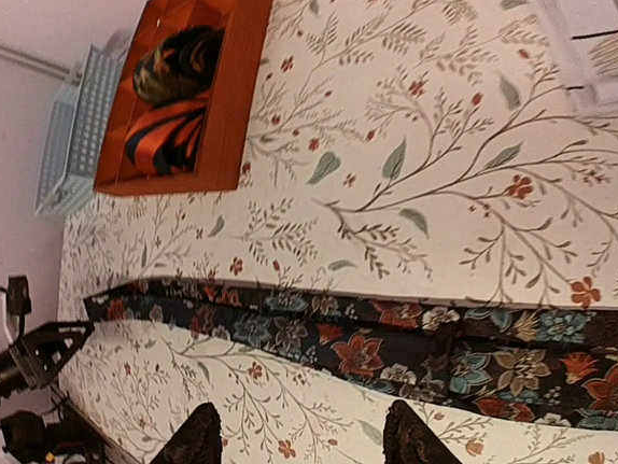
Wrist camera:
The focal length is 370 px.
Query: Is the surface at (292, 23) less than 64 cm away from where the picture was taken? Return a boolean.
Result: True
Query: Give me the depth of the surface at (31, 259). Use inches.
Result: 26
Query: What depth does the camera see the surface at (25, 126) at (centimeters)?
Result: 64
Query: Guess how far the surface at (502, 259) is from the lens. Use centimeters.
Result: 20
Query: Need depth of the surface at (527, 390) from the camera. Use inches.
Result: 7
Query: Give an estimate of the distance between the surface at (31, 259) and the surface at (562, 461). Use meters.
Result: 0.91
